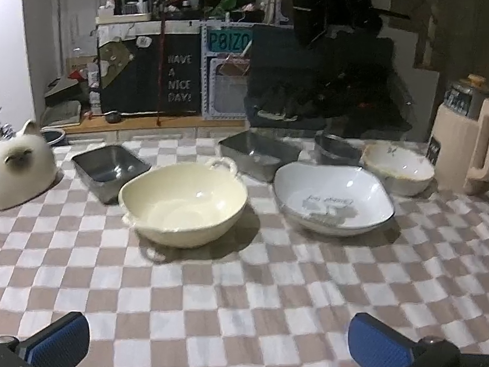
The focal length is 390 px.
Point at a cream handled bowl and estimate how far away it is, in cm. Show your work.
Position in the image: (180, 204)
Edge pixels: (123, 219), (246, 191)
Span in the image = sqrt((246 - 123)^2 + (219 - 191)^2) = 126 px
Actual span ≈ 18.1 cm
Depth = focal length * actual span / span in the image = 390 * 18.1 / 126 = 56.0 cm
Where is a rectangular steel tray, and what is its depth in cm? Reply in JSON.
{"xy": [110, 166], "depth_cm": 70.8}
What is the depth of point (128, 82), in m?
2.21
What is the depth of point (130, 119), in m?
2.32
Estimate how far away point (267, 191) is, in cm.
66.0
